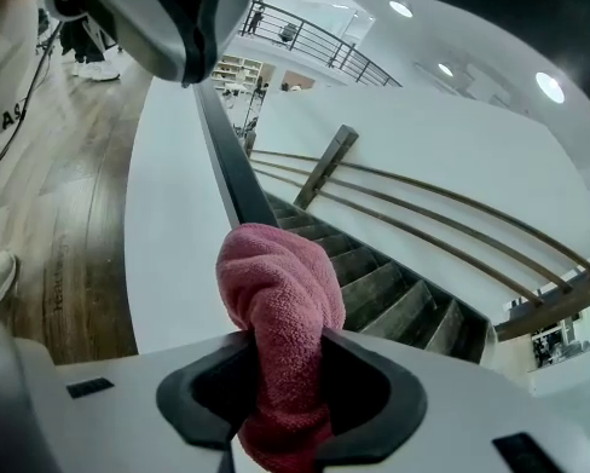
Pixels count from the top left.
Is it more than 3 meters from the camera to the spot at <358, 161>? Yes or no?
no

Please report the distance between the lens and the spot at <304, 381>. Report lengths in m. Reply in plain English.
Approximately 0.07 meters.

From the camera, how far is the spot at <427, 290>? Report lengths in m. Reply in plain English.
Its depth is about 1.19 meters.

